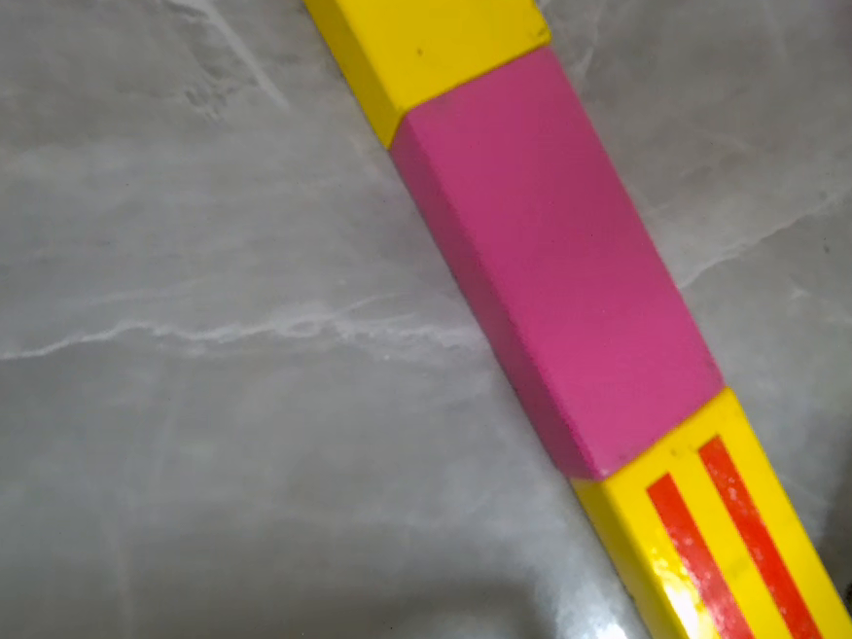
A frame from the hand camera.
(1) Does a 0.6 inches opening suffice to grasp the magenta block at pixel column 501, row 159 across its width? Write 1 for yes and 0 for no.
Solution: 0
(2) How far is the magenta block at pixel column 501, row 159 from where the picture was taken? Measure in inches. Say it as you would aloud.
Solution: Four inches
